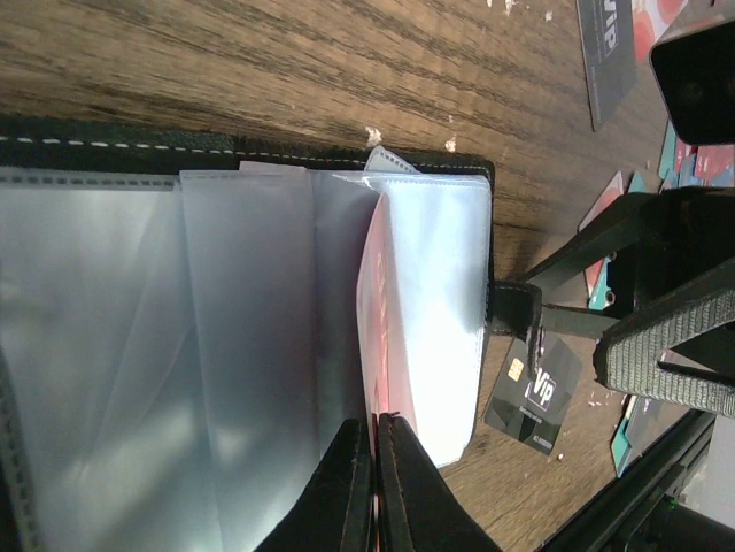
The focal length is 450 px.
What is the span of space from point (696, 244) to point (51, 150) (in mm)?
208

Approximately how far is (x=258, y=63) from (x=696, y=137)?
0.164 m

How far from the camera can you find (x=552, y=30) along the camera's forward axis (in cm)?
17.0

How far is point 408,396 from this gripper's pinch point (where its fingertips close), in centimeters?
3.5

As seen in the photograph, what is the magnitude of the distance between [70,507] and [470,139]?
140mm

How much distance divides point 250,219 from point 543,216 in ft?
0.455

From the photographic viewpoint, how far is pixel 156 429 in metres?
0.088

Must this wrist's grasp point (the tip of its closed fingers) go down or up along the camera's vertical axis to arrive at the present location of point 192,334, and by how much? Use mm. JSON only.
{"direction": "up", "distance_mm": 24}

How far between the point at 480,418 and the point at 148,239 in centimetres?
14.6

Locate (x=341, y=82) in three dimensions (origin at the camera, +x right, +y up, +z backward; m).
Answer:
(-0.007, 0.048, -0.109)

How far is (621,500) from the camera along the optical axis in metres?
0.369

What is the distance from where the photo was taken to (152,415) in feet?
0.287

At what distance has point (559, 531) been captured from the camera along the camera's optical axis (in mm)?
288

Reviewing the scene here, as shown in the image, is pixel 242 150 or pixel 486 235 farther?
pixel 486 235

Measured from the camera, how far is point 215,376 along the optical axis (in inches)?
3.71

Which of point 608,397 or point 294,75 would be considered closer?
point 294,75

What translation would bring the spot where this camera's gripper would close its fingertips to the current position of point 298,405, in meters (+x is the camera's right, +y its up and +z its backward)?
(-0.018, 0.005, -0.013)

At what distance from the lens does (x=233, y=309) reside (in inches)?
3.71

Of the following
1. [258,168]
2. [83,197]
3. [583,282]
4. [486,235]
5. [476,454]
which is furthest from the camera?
[583,282]

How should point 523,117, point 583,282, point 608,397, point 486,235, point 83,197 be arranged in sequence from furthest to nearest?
point 608,397 > point 583,282 > point 523,117 > point 486,235 > point 83,197

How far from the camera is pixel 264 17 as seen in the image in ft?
0.304

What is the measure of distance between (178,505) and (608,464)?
323 millimetres

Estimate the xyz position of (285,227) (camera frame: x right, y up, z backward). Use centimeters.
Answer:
(-1.9, 1.2, -9.8)

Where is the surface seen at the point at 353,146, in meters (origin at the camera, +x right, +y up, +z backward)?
(-0.005, 0.034, -0.114)

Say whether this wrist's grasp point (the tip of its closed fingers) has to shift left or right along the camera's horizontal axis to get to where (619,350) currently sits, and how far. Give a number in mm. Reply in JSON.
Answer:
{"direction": "right", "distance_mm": 67}

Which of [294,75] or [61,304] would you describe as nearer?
[61,304]

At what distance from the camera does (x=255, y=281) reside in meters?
0.096
